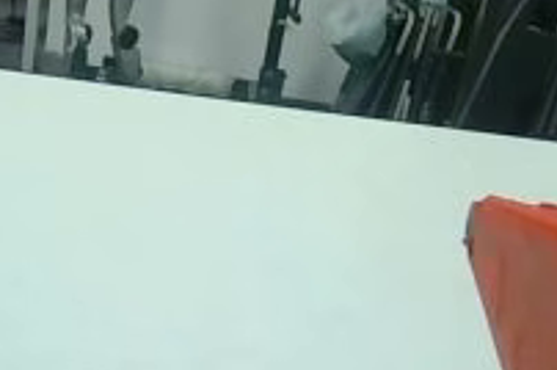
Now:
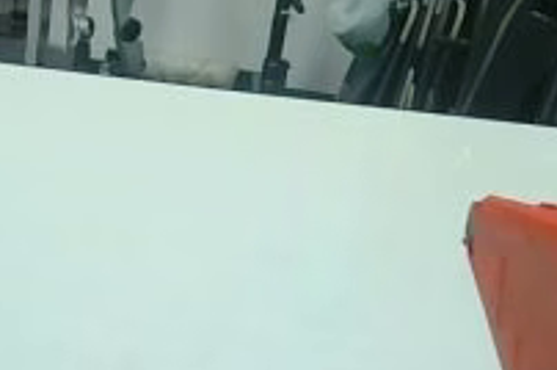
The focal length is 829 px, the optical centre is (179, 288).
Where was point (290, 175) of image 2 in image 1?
[288, 182]
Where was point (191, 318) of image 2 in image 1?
[190, 323]
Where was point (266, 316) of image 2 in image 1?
[264, 322]
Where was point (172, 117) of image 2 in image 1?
[170, 123]
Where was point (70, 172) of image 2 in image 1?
[69, 176]
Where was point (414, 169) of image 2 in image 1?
[411, 179]
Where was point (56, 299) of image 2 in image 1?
[55, 302]
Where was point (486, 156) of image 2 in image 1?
[482, 164]
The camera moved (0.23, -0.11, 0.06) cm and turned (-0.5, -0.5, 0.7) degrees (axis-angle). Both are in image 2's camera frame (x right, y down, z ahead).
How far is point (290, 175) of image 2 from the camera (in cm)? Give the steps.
In image 1: (288, 182)
Lens distortion: small
Corrected for the turn = (288, 182) rotated by (0.5, 0.5, -0.7) degrees = (294, 173)
Parallax in x = 294 - 290 = 4 px, too small to triangulate
Depth by eye ~ 54.8 cm
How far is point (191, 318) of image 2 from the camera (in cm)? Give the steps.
In image 1: (190, 323)
Lens distortion: small
Corrected for the turn = (190, 323) rotated by (0.5, 0.5, -0.7) degrees = (198, 316)
Parallax in x = 198 - 191 = 7 px, too small to triangulate
Depth by eye ~ 33.9 cm
